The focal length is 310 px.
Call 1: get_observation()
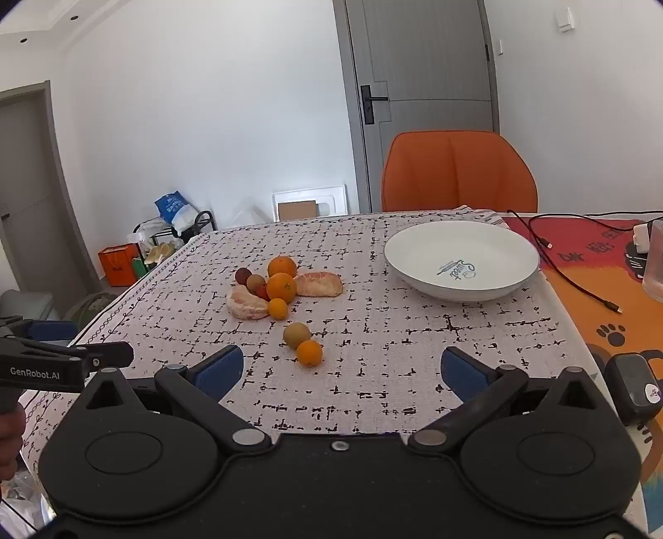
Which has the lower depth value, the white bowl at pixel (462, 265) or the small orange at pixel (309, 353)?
small orange
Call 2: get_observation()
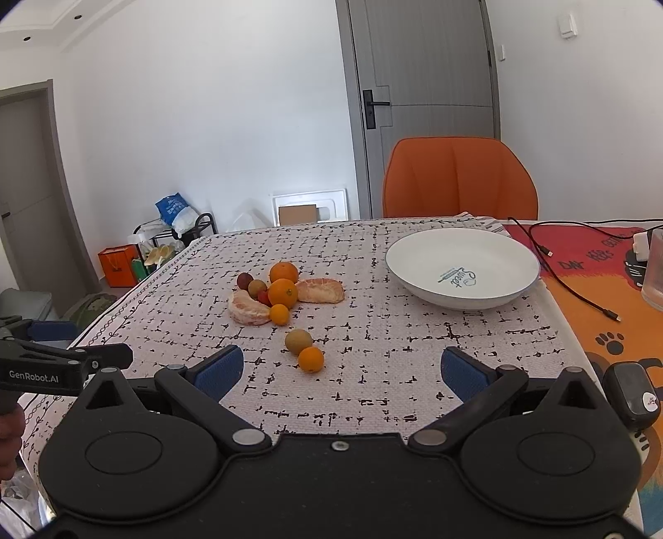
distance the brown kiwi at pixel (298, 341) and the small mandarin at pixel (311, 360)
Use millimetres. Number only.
31
